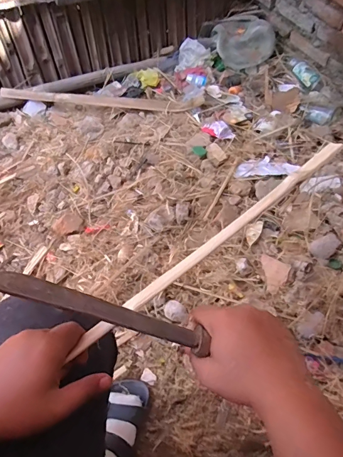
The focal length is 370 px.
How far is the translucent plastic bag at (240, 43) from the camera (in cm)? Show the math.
Endpoints: (212, 37), (275, 38)
Real span ~ 24.6 cm
Span in pixels = sqrt((275 - 212)**2 + (38 - 37)**2) = 63 px
Distance = focal length * real span / span in pixels = 370 * 24.6 / 63 = 144.5 cm
